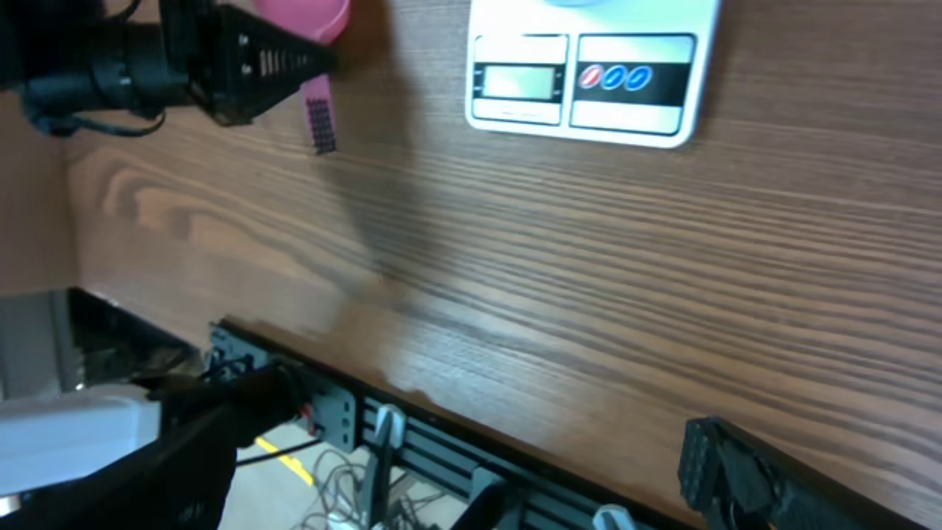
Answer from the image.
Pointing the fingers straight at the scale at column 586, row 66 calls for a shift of 0.07 meters to the right and 0.06 meters up.
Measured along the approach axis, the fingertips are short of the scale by 0.24 meters.
